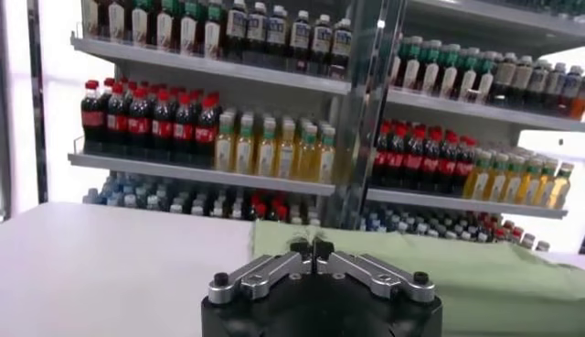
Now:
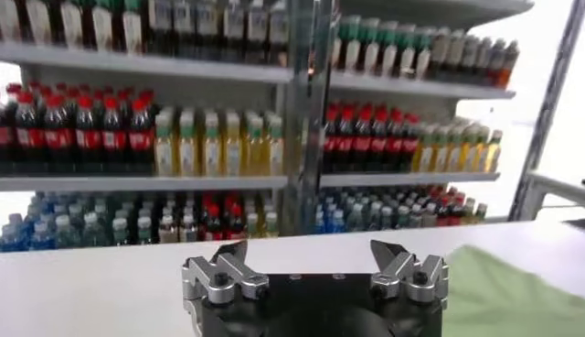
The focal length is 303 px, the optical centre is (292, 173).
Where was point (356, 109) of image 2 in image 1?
[409, 127]
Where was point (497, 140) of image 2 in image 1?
[566, 174]
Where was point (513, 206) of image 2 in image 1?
[580, 249]
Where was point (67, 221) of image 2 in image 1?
[133, 200]
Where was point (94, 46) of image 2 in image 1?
[178, 49]
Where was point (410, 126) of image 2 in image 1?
[466, 149]
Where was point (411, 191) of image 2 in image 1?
[461, 219]
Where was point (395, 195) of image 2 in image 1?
[443, 220]
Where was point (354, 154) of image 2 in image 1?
[404, 171]
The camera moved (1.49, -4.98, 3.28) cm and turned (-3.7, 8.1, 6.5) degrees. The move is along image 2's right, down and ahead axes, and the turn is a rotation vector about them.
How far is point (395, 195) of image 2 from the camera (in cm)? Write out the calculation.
Match in image 1: (443, 220)
Lens distortion: small
Without the rotation = (443, 220) rotated by (3.7, -8.1, -6.5) degrees = (395, 184)
Shift in y = 184 - 195 = -11 px
Pixels from centre = 184 - 173 = 11 px
Depth = (focal length * move down - pixels from centre * move ahead) / shift = (303 * (-4.98) - 11 * 3.28) / (-11) = (-1508.94 - 36.08) / (-11) = -1545.02 / (-11) = 140.5 cm
